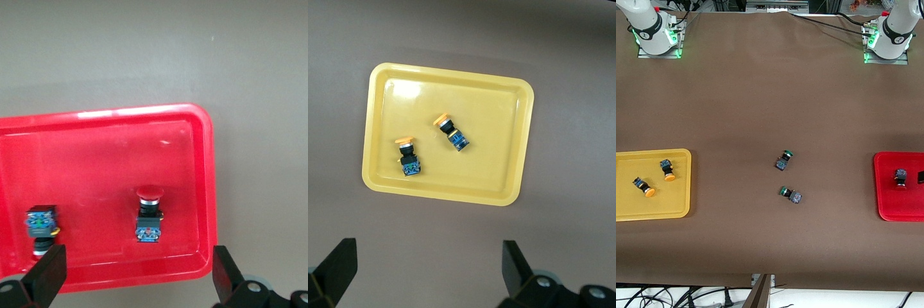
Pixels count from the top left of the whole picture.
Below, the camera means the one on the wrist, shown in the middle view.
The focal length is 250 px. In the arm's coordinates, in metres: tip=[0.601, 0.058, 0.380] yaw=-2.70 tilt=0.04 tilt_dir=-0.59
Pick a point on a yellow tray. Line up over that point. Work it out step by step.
Yellow tray: pixel (498, 103)
Going straight down, the gripper lands at: (444, 167)
Gap right in the picture ≈ 0.115 m
Gap up in the picture ≈ 0.139 m
Picture right, in the arm's axes = (cos(yaw), sin(yaw)) = (cos(-2.70), sin(-2.70)) = (-0.904, -0.427)
Picture up, in the arm's axes = (-sin(yaw), cos(yaw)) = (0.427, -0.904)
Move = gap right × picture right + gap up × picture up = 0.115 × (-0.904, -0.427) + 0.139 × (0.427, -0.904) = (-0.045, -0.175) m
New position = tip + move = (0.601, 0.058) + (-0.045, -0.175) = (0.556, -0.117) m
Distance to move = √((-0.045)² + (-0.175)²) = 0.181 m
Lined up before moving (within 0.02 m)? 0.181 ≥ 0.02, so no
